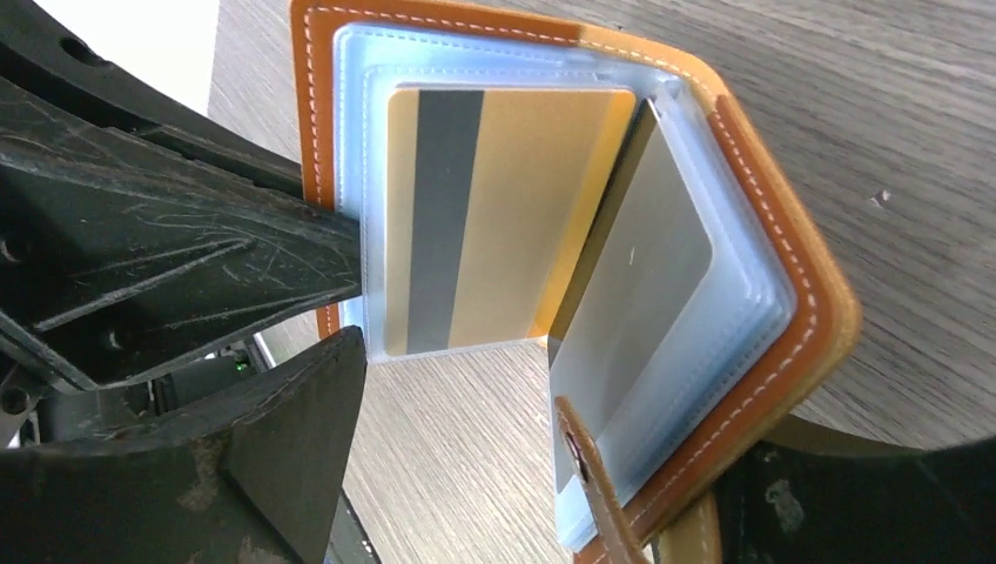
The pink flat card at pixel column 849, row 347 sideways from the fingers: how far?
I'd need a view that shows the pink flat card, and this one doesn't.
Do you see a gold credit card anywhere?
yes
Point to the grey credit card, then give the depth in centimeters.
column 640, row 294, 9.7 cm
